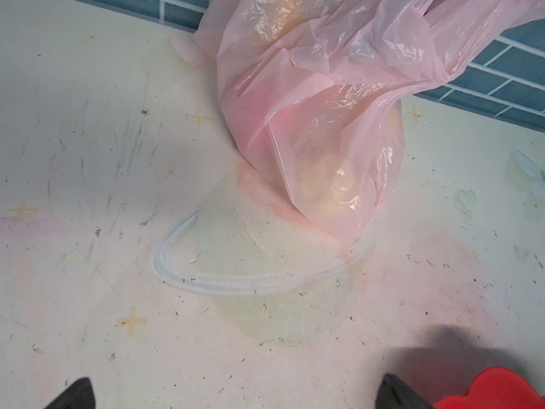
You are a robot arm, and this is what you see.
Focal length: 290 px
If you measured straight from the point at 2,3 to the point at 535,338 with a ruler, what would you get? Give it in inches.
Estimated: 29.6 in.
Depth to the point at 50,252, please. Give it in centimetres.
23.5 cm from the camera.
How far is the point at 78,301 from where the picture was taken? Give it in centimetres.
The point at 78,301 sits about 23.1 cm away.
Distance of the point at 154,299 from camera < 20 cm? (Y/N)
N
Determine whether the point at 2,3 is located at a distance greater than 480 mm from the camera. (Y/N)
N
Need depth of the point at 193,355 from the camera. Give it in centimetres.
Its depth is about 25.1 cm.
